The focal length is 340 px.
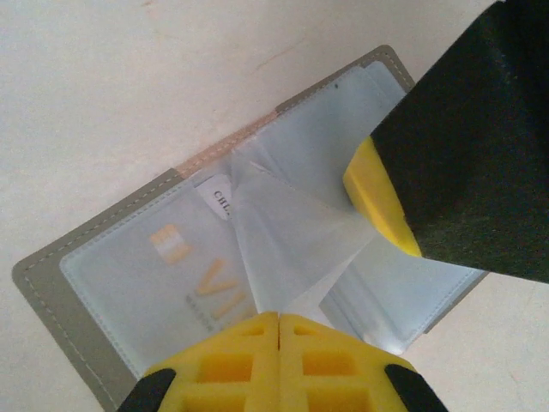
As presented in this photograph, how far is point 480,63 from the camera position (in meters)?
0.065

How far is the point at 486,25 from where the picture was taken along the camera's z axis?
0.205 ft

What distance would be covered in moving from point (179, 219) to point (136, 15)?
0.075m

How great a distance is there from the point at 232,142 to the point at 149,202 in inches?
1.41

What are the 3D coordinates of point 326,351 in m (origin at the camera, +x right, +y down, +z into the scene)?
(0.011, 0.030, 0.070)

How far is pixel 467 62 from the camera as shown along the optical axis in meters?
0.066

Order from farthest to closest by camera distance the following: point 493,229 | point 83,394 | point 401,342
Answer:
1. point 401,342
2. point 83,394
3. point 493,229

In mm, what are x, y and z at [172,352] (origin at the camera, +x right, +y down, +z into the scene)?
(-34, 49, 112)

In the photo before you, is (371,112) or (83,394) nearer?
(83,394)

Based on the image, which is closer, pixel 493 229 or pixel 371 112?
pixel 493 229

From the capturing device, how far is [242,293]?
117 millimetres

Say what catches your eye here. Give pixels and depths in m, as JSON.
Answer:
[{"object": "card holder", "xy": [43, 284], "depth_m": 0.105}]

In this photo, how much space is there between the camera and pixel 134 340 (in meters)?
0.110

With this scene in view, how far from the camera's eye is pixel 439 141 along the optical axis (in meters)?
0.075

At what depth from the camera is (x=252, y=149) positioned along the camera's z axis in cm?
12.5

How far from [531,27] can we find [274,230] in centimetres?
8.5

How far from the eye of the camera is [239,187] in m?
0.120

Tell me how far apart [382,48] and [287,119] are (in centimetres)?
5.4
